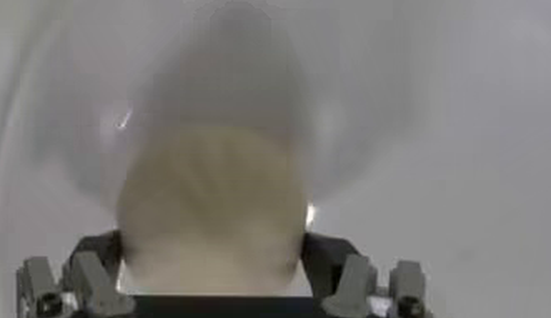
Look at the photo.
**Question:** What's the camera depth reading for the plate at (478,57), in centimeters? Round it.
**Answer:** 26 centimetres

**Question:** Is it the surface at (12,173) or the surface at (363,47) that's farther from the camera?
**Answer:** The surface at (363,47)

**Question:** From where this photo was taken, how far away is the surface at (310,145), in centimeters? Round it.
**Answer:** 26 centimetres

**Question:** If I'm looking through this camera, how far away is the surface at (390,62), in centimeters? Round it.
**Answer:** 26 centimetres

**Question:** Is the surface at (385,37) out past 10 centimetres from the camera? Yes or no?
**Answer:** Yes

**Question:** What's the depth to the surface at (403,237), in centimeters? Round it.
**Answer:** 27 centimetres

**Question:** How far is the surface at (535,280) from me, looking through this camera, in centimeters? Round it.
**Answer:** 28 centimetres

